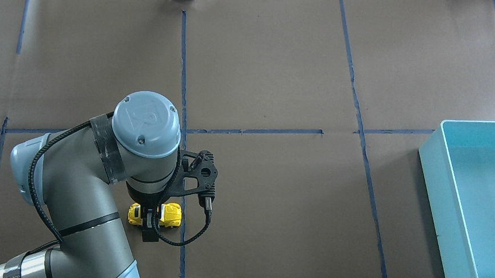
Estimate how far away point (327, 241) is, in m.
0.817
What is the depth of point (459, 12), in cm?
102.4
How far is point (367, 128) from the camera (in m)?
0.902
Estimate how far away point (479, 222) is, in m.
0.822
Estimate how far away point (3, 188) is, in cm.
85.1
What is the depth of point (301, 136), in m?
0.899
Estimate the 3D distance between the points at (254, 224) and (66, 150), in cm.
48.1
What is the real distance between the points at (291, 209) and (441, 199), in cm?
29.1
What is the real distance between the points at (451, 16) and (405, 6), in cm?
11.7
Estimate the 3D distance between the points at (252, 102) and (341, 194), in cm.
28.5
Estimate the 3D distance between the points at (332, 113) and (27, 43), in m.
0.745
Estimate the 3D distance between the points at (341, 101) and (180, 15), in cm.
45.4
